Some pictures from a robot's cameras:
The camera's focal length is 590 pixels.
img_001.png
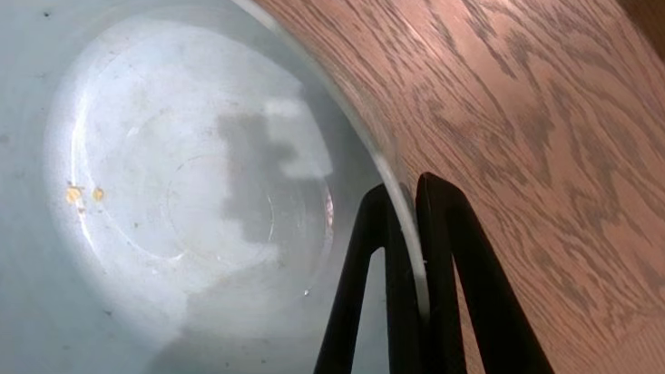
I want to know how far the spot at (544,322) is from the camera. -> Looks like 64.4 cm.
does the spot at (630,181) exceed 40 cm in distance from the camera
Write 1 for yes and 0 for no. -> 1
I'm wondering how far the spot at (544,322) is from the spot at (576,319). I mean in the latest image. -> Looks like 3.6 cm.
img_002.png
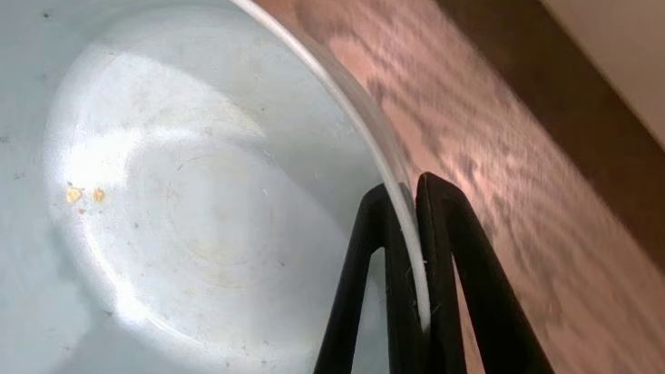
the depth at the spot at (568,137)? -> That's 65.5 cm.
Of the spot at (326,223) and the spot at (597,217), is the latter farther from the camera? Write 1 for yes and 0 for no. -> 1
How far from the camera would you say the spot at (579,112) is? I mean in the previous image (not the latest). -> The depth is 57.4 cm.
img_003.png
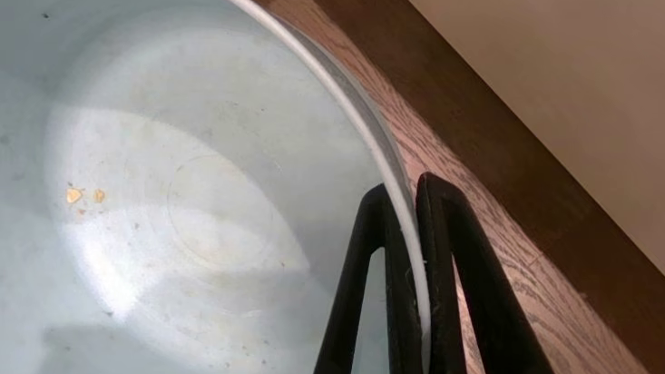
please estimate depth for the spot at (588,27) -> 43.9 cm, roughly.
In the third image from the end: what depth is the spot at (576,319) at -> It's 64.1 cm away.
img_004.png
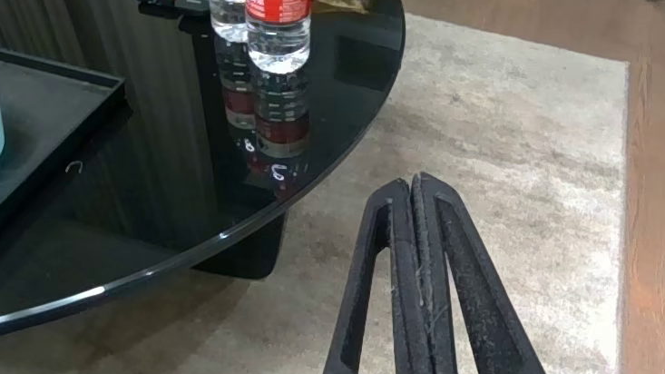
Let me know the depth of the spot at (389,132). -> Looks like 125.9 cm.
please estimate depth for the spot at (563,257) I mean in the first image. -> Close to 61.7 cm.
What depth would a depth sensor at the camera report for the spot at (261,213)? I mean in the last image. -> Estimated at 49.5 cm.
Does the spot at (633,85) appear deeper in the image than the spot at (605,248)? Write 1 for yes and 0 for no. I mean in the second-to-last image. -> 0
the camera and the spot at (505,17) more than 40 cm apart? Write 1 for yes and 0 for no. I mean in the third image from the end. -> 1
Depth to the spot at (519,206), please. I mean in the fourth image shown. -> The camera is 109.7 cm from the spot at (519,206).
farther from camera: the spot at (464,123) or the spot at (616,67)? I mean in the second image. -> The spot at (464,123), it's more distant.
